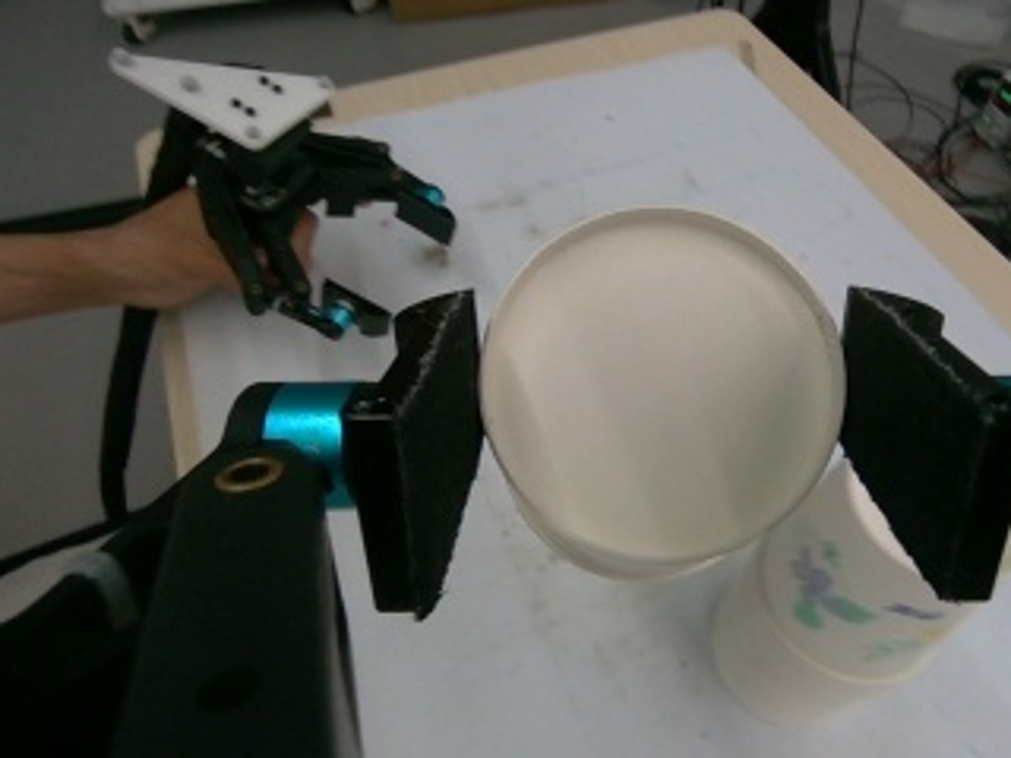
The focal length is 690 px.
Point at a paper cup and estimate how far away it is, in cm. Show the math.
Pixel: (665, 358)
Opposite edges: (581, 224), (741, 544)
Apparent size = √((741 − 581)² + (544 − 224)²) = 358 px
Physical size ≈ 5.4 cm
Depth = focal length × physical size / apparent size = 690 × 5.4 / 358 = 10.4 cm
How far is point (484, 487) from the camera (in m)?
0.384
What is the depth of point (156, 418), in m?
1.139
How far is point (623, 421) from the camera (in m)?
0.104
